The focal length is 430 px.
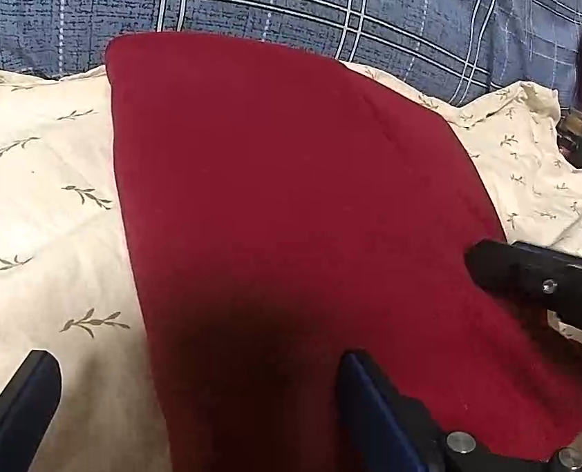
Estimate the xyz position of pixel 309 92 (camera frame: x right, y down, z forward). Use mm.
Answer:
(11, -69, 199)

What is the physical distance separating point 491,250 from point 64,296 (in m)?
0.17

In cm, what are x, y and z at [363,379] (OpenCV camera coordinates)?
(1.9, 3.5, 10.2)

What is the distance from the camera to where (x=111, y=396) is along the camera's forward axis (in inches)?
5.15

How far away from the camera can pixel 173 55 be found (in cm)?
19.7

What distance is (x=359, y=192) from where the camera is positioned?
0.541 ft

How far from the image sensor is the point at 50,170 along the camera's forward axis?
7.50 inches

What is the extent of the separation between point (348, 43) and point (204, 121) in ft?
0.76

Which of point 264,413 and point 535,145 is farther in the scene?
point 535,145

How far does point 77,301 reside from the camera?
0.15m

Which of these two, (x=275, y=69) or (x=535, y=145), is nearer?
(x=275, y=69)

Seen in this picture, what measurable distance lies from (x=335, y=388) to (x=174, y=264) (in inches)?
2.45

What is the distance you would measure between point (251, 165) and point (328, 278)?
0.173 feet

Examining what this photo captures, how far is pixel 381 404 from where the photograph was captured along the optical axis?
9.2 centimetres

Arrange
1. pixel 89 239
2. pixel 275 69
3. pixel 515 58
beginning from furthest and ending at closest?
pixel 515 58
pixel 275 69
pixel 89 239

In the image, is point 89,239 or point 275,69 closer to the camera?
point 89,239

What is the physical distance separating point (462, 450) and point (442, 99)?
0.41 m

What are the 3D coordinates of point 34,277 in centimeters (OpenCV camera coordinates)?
(-10.2, 1.7, 14.8)

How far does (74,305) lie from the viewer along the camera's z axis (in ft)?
0.49

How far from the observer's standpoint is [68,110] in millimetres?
227

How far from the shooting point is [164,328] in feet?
0.39

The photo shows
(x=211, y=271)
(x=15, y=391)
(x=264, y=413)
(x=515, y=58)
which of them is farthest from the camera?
(x=515, y=58)

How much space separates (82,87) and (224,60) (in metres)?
0.11
